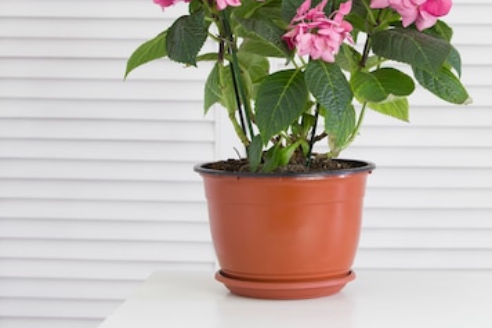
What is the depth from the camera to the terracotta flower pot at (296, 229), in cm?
220.1
